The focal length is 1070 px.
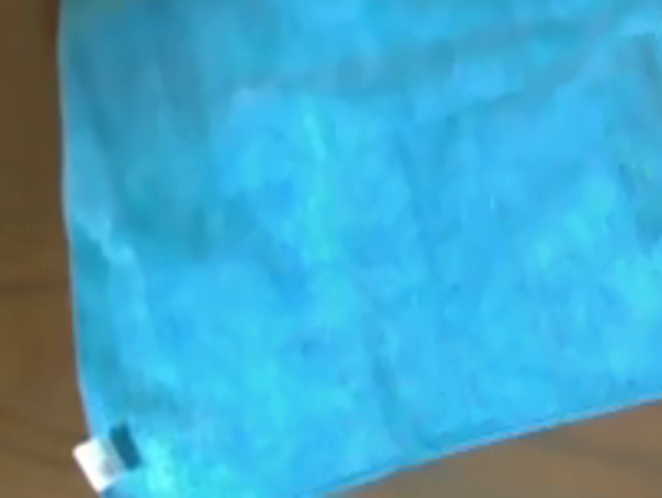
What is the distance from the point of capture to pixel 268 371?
1.549 feet

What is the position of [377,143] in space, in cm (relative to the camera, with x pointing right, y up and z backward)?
(2.2, 4.6, -48.0)

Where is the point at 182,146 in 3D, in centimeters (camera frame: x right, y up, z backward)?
(-6.9, 4.7, -52.1)

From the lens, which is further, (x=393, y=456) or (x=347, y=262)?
(x=347, y=262)

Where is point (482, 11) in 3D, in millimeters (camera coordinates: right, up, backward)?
(68, 104, -477)

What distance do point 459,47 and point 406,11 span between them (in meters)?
0.033

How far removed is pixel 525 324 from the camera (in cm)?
43.1

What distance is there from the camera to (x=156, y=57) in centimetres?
54.3

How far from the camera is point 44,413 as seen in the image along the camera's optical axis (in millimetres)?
515

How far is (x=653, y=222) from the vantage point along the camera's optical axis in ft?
1.379

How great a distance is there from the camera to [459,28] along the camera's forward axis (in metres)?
0.479

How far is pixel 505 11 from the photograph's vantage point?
473 mm

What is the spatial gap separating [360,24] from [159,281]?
0.150 meters

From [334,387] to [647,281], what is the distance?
0.455ft

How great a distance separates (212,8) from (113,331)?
164 mm

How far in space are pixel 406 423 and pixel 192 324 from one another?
11.4 centimetres

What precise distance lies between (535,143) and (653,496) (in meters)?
0.154

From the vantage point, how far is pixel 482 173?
1.497 ft

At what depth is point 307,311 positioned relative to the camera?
0.472m
